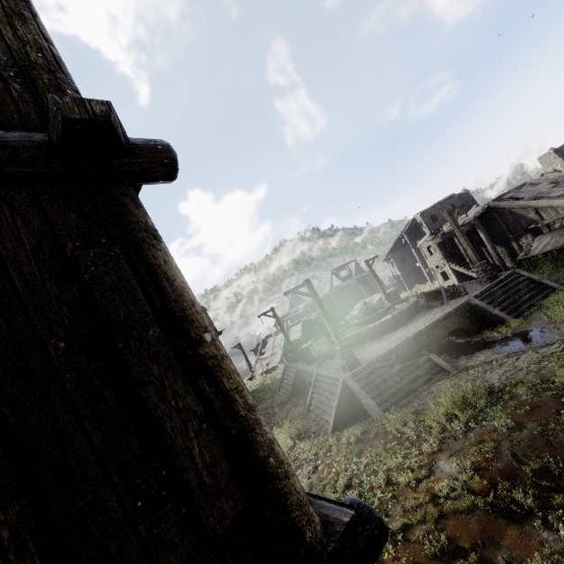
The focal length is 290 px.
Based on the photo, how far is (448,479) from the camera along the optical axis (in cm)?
690

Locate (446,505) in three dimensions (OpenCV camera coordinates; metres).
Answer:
(3.49, 4.76, 6.14)

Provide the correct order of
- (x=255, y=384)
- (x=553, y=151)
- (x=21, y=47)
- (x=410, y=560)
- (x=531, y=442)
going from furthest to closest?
(x=553, y=151)
(x=255, y=384)
(x=531, y=442)
(x=410, y=560)
(x=21, y=47)

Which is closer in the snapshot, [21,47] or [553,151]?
[21,47]

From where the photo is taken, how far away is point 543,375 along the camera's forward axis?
8.81 meters

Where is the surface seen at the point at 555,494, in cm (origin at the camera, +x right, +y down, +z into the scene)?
(559, 435, 591)

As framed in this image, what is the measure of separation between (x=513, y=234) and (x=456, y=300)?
11.5 m

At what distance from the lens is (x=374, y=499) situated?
7369mm

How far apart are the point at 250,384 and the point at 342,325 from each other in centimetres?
1656

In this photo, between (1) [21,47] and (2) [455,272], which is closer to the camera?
(1) [21,47]

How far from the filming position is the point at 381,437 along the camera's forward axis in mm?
9964

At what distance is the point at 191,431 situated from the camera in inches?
58.4

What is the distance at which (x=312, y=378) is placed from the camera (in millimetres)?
17440

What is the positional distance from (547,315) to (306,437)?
11850 mm

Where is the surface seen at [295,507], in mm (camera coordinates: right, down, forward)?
(74, 1266, 1621)

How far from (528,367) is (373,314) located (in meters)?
9.72

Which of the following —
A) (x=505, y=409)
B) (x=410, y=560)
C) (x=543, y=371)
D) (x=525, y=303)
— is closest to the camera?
(x=410, y=560)

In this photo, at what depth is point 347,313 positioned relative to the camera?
4677 cm

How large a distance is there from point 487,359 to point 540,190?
61.7 feet

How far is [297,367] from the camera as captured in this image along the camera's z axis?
2028 cm

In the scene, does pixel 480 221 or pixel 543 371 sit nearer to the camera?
pixel 543 371

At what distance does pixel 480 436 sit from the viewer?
304 inches

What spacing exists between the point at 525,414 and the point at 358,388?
5564mm
